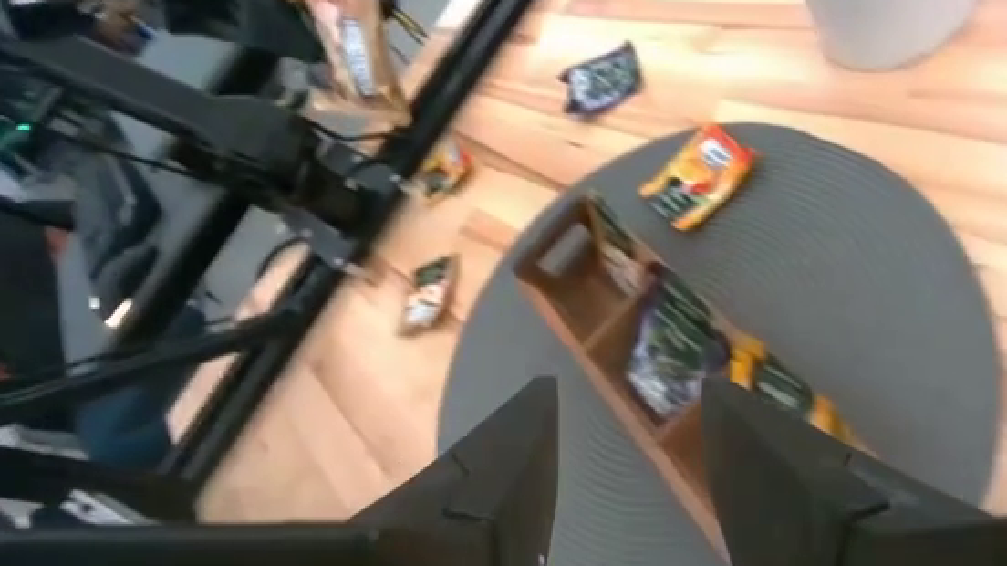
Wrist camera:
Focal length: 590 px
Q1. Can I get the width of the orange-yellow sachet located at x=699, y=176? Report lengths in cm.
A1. 7.1 centimeters

